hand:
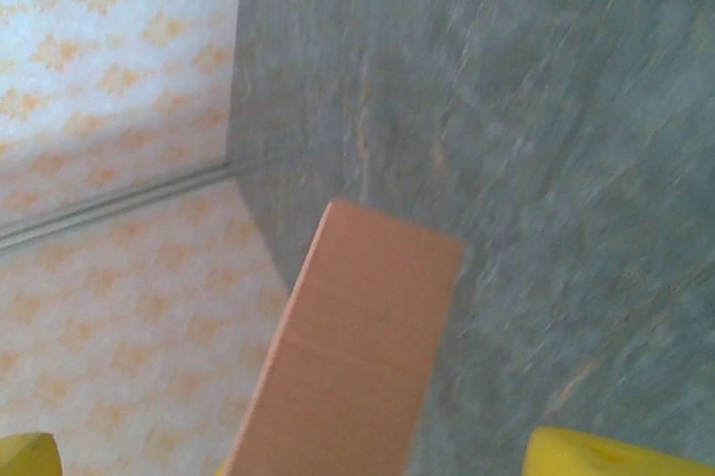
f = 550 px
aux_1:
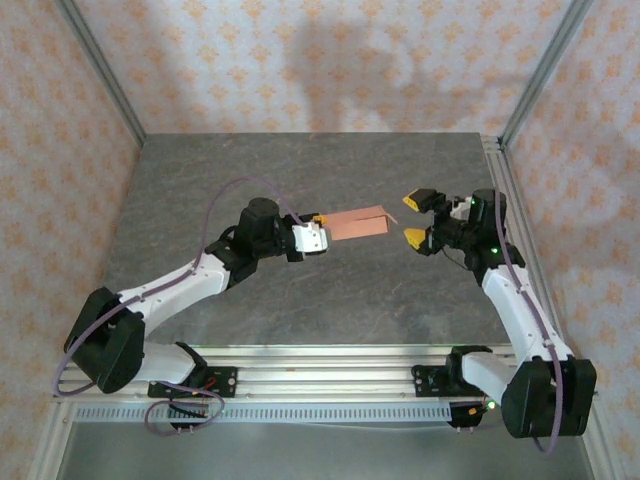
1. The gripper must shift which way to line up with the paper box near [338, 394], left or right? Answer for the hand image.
right
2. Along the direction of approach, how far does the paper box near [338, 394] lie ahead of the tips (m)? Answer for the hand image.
0.039 m
